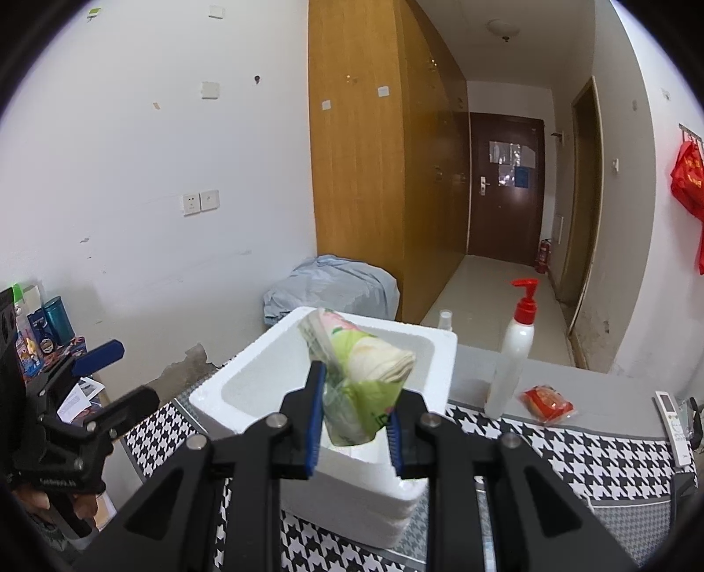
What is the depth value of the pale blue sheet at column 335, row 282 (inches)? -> approx. 54.8 inches
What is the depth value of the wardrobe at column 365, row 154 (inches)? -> approx. 50.6 inches
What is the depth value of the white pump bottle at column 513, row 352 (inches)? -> approx. 10.9 inches
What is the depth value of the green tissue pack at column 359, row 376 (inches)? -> approx. 3.8 inches
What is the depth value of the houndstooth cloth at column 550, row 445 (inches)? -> approx. 10.0 inches
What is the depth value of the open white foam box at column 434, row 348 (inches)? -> approx. 9.1 inches
